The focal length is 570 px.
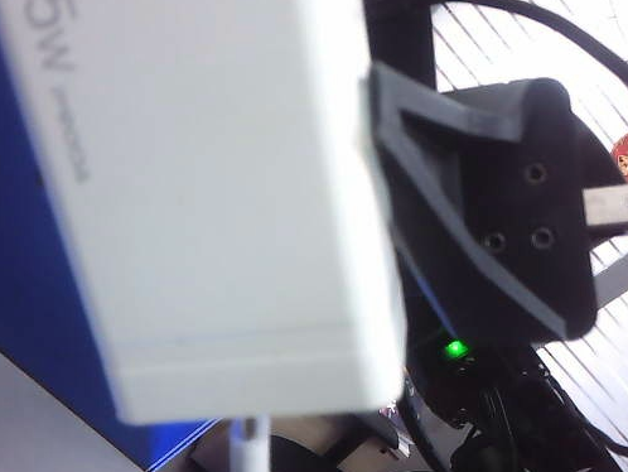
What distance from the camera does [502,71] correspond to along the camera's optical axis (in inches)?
69.60

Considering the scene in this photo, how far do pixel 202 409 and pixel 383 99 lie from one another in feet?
0.17

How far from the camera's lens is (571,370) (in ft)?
6.53

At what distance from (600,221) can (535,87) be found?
3.5cm

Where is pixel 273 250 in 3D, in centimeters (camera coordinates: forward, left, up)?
(7.5, 0.5, -0.2)

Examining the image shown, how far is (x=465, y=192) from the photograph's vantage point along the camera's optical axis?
0.448ft

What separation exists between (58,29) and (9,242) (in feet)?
1.94

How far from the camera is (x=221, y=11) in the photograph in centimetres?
6.8

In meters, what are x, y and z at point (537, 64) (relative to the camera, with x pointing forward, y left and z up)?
(1.749, -0.669, 0.510)

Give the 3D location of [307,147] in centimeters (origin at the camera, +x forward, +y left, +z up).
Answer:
(7.1, 0.1, 1.1)

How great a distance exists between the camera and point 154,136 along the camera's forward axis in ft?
0.24

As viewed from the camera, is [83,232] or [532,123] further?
[532,123]

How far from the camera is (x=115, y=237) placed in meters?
0.08

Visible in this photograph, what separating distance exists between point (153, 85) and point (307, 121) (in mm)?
20

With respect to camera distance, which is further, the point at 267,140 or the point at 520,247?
the point at 520,247

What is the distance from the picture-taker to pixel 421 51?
0.547 ft

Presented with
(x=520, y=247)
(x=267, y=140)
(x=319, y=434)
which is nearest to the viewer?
(x=267, y=140)

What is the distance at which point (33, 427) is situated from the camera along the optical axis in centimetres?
60.4

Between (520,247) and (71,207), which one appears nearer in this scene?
(71,207)

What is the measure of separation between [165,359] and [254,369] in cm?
1.3

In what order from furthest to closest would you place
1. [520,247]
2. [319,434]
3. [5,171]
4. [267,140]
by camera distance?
[319,434]
[5,171]
[520,247]
[267,140]

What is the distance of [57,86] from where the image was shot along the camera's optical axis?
0.241 ft

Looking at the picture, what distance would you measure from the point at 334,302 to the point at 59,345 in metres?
0.63
